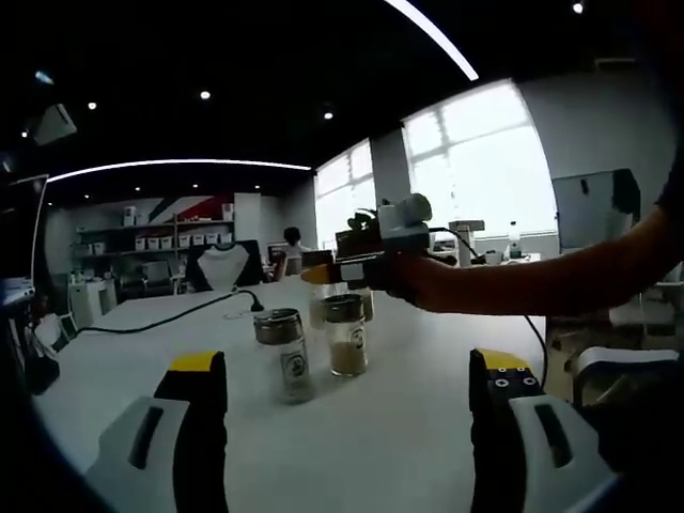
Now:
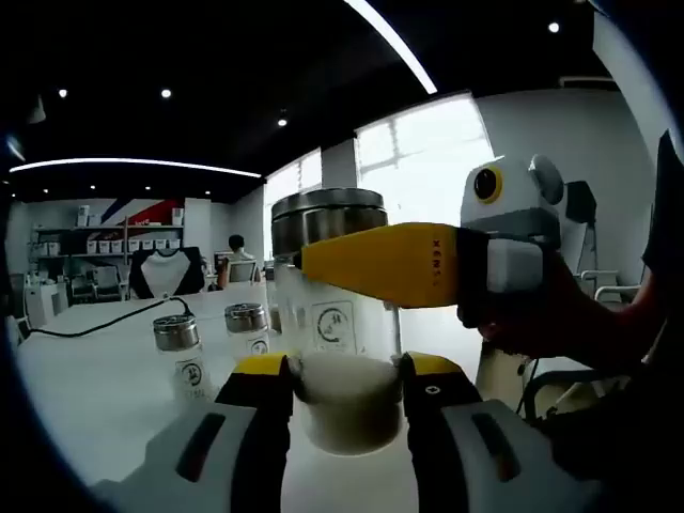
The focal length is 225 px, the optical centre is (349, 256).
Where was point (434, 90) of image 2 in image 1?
[476, 76]
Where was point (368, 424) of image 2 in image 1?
moved
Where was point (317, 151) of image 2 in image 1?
[366, 142]
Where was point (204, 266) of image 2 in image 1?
[261, 258]
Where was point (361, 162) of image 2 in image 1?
[411, 152]
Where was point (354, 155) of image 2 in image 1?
[403, 145]
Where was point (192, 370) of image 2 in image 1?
[297, 361]
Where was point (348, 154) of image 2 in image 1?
[397, 144]
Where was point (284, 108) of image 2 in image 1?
[328, 102]
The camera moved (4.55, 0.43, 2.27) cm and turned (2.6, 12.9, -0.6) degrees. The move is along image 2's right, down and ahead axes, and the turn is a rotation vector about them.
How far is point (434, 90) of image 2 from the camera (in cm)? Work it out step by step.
Match in image 1: (476, 76)
Lens distortion: too large to triangulate
Depth ≈ 175.3 cm
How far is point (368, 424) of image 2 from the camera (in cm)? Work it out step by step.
Match in image 1: it moved, so can't triangulate
Depth ≈ 8.2 cm
